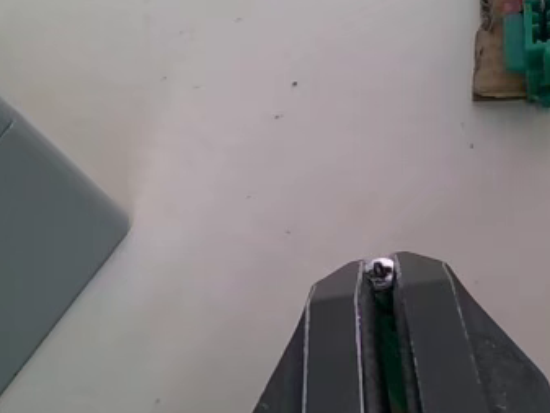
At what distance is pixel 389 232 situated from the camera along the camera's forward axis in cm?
12.0

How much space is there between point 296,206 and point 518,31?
5.6 centimetres

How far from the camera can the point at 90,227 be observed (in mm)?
134

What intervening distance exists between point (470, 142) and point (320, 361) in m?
0.070

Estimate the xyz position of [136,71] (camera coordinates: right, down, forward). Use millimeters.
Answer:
(-33, -32, 160)

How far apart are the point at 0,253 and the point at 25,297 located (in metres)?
0.013

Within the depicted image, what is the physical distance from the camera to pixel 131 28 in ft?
0.551

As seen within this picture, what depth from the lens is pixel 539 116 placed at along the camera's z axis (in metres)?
0.123

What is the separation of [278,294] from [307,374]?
50mm

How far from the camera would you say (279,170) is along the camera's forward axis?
5.32 inches

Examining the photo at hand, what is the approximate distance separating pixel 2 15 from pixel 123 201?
0.077m

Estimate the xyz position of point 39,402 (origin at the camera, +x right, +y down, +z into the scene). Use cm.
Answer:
(-4.5, 3.8, 12.4)

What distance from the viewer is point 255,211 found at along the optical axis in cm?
13.2

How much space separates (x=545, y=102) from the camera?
0.122 m

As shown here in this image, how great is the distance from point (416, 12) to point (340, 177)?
1.78 inches

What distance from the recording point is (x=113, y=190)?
144 mm

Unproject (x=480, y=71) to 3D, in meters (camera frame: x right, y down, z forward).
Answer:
(0.043, -0.028, 0.131)

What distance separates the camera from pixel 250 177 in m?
0.136
